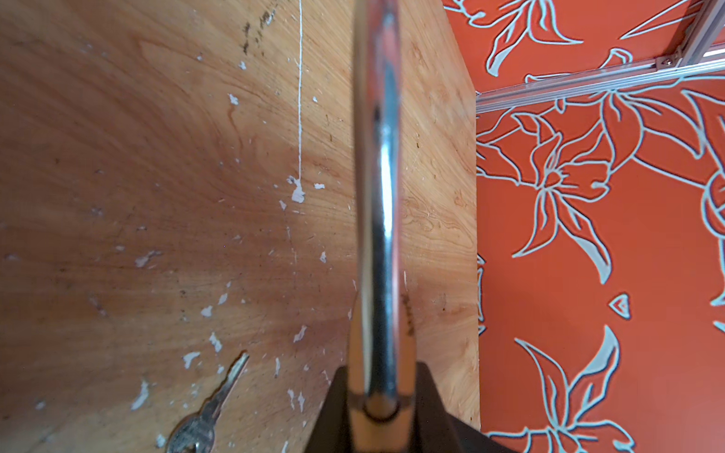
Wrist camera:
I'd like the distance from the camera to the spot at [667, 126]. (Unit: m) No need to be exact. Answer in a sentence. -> That's 0.57 meters.
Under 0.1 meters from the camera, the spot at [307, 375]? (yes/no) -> No
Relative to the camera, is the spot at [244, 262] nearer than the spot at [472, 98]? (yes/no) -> Yes
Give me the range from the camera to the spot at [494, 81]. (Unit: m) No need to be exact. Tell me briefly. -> Approximately 0.69 meters.
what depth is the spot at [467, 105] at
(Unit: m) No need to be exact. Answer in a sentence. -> The spot at [467, 105] sits about 0.61 meters away.
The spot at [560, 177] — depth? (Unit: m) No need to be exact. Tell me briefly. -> Roughly 0.66 meters.
